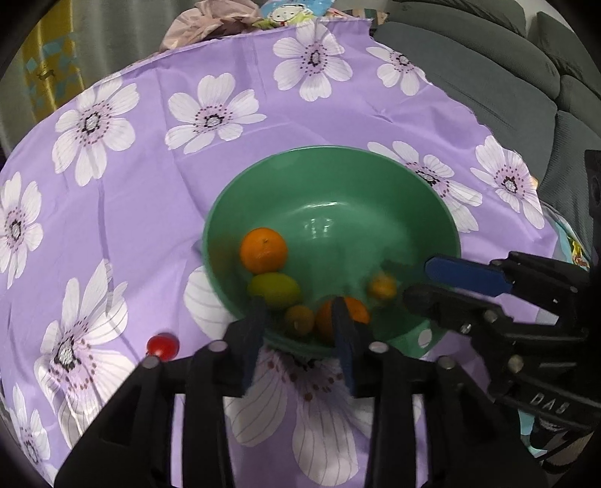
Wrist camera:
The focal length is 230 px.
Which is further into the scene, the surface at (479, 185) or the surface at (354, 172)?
the surface at (479, 185)
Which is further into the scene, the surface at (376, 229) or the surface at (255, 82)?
the surface at (255, 82)
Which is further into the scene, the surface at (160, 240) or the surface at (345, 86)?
the surface at (345, 86)
